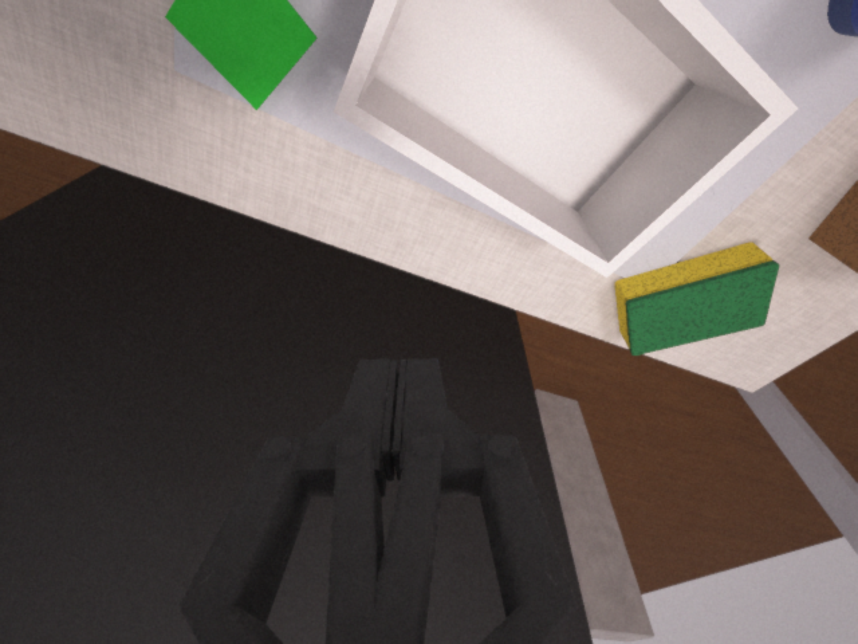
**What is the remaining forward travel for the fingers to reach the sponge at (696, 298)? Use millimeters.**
approx. 155 millimeters

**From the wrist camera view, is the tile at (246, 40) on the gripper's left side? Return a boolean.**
true

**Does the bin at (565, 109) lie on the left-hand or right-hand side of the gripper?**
right

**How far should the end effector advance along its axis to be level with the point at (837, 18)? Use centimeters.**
approx. 18.0 centimeters

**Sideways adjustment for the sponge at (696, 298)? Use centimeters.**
right 20.7 centimeters

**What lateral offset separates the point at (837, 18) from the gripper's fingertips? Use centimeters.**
right 21.2 centimeters

